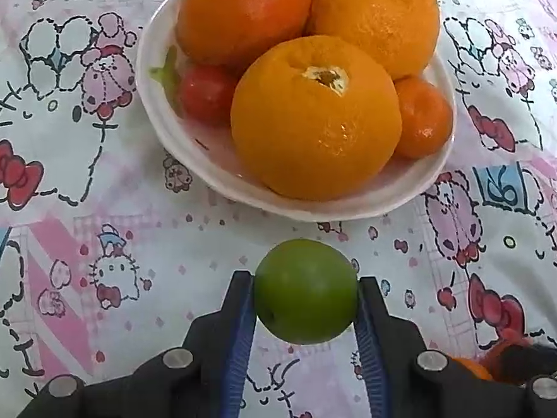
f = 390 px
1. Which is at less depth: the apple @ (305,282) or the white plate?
The apple.
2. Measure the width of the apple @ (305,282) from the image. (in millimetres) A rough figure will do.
30 millimeters.
